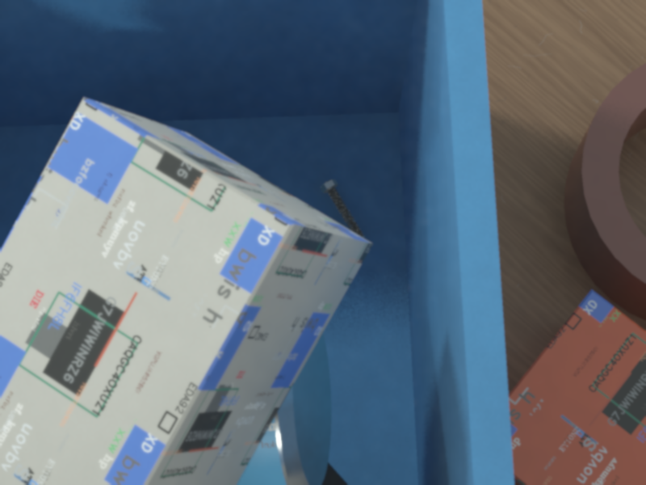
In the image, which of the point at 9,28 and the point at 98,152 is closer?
the point at 98,152

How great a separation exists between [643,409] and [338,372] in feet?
0.42

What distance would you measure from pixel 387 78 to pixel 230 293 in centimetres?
25.8

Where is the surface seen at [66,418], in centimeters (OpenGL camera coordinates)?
(-6.7, -4.6, -45.4)

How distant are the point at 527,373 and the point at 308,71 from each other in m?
0.14

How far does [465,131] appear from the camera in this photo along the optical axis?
19.65 inches

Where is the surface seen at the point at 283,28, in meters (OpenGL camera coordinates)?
(-0.014, 0.077, -0.627)

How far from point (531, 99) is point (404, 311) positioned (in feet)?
0.35

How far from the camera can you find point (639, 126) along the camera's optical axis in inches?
28.26

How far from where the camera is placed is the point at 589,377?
25.17 inches

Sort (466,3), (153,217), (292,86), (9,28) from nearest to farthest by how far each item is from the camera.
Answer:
(153,217) → (466,3) → (9,28) → (292,86)

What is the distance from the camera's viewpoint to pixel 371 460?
2.275 feet

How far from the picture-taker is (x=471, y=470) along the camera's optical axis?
18.82 inches

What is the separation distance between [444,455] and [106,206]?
16.5 centimetres

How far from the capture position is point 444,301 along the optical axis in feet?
1.78

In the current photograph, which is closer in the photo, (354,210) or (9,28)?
(9,28)

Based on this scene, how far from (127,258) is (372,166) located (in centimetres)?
28.1

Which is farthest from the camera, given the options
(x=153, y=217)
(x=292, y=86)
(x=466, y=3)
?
(x=292, y=86)

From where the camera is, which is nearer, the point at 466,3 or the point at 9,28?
the point at 466,3

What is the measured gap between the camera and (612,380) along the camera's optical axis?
63.9 cm

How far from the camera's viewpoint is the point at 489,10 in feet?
2.44

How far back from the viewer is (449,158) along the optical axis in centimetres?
51.0

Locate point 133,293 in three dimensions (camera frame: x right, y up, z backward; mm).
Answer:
(-49, -13, -451)
